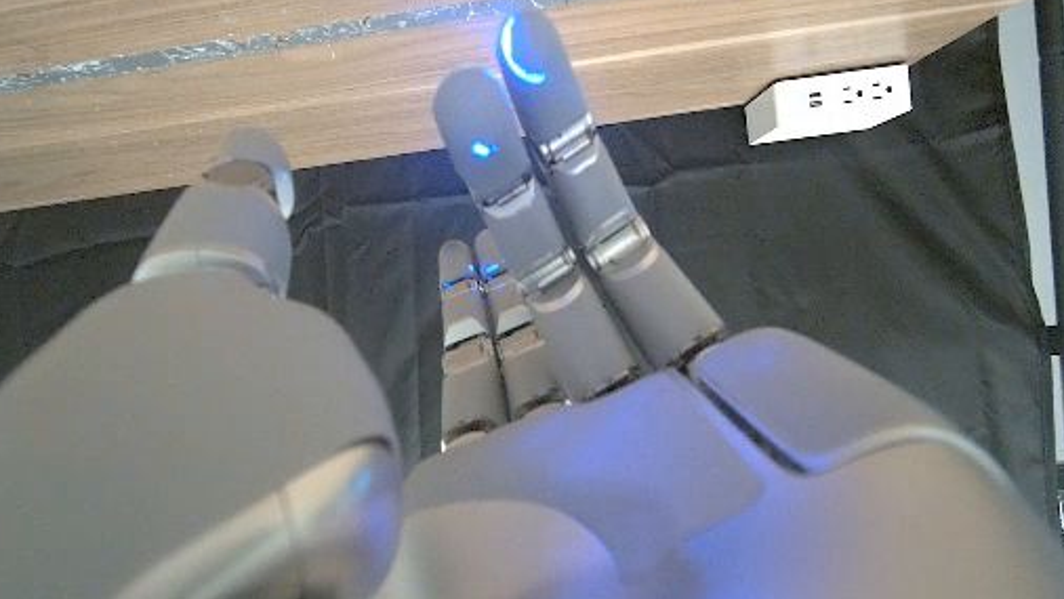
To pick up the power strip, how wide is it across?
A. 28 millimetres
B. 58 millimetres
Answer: B
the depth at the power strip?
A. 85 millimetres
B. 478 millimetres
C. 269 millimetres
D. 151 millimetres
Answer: B
